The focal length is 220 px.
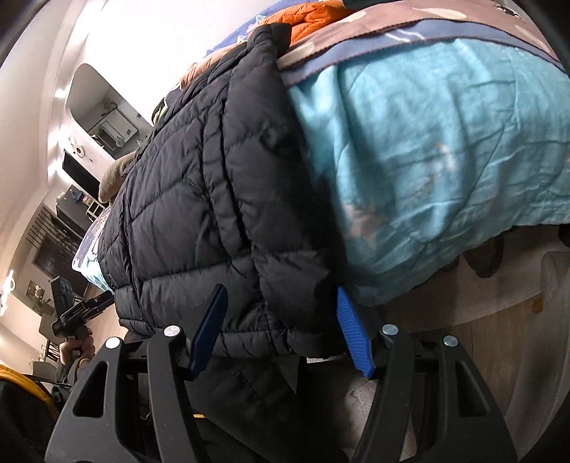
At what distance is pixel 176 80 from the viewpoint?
1441 mm

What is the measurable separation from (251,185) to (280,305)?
0.070m

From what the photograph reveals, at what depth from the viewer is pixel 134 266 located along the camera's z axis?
21.1 cm

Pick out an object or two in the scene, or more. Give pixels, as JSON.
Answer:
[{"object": "orange garment", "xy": [310, 14]}]

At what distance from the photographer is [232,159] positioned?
0.121m

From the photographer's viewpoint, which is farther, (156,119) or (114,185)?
(156,119)

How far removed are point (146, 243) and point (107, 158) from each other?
364.4cm

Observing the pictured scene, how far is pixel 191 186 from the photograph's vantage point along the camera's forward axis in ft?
0.487

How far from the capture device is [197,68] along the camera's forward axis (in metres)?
0.458

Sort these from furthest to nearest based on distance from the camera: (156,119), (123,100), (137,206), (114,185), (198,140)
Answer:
1. (123,100)
2. (156,119)
3. (114,185)
4. (137,206)
5. (198,140)

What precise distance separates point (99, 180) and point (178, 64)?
9.359ft

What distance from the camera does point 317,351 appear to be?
124 mm

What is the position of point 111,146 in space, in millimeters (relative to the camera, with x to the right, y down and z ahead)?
(-3301, -1669, 3023)

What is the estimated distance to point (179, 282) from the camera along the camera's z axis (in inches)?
6.73

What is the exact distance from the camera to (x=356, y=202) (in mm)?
111

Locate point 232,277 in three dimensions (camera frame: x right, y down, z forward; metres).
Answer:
(-0.033, 0.029, 0.141)

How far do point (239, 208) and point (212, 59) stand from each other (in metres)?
0.586

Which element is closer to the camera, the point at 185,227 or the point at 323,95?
the point at 323,95
